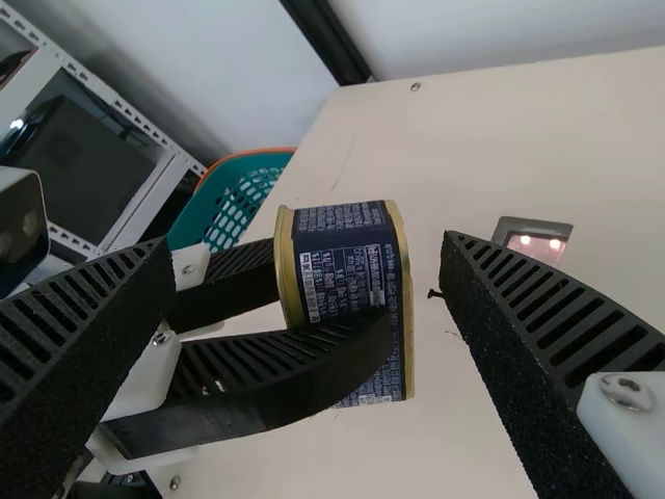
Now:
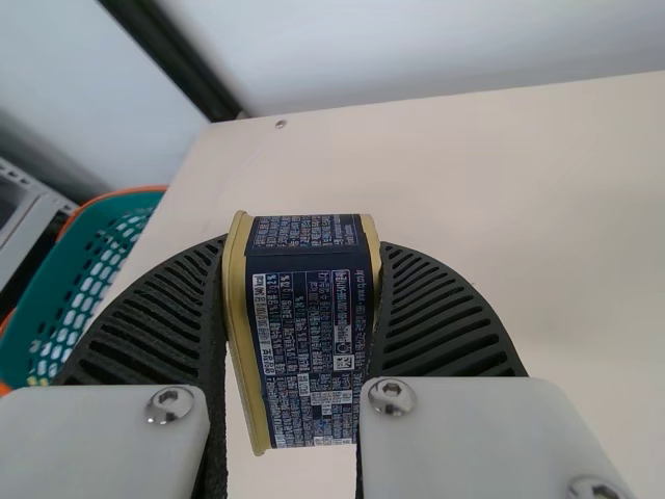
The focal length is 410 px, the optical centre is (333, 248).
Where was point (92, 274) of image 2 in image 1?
[219, 227]
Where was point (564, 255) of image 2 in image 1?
out of view
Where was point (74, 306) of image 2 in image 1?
hidden
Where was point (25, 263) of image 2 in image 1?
[159, 215]
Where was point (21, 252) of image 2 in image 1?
[157, 204]
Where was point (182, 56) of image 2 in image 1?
[323, 19]
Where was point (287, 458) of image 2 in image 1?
[412, 403]
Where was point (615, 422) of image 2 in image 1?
out of view
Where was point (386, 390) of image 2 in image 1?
on the gripper
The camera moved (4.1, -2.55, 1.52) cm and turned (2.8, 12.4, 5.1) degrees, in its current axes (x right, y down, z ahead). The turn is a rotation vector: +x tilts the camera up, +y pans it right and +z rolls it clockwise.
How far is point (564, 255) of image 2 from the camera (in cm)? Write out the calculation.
In image 1: out of view, so can't triangulate
Estimated depth ≈ 30.4 cm
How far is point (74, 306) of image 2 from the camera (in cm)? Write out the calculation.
In image 1: hidden, so can't triangulate
Estimated depth ≈ 77.6 cm
